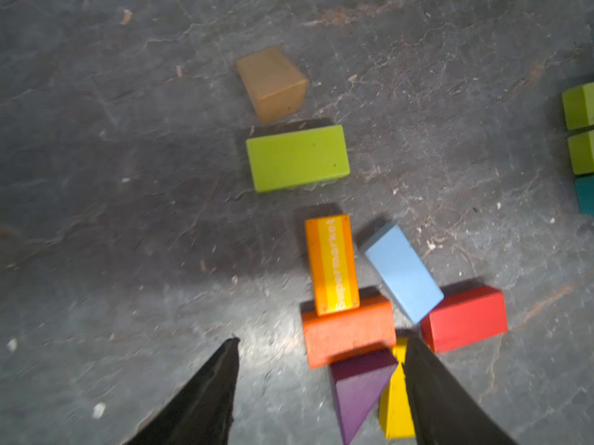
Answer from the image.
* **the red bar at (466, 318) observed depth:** 0.168 m.
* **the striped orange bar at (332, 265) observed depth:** 0.157 m.
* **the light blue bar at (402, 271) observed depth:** 0.161 m.
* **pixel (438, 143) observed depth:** 0.173 m.
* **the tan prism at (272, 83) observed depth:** 0.128 m.
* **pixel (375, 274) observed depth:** 0.176 m.
